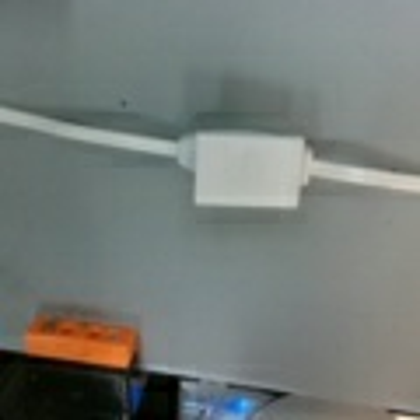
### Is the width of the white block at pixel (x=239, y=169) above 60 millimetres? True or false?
False

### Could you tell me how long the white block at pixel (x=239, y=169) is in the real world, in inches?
Roughly 1.7 inches

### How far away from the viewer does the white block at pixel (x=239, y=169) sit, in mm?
Roughly 216 millimetres

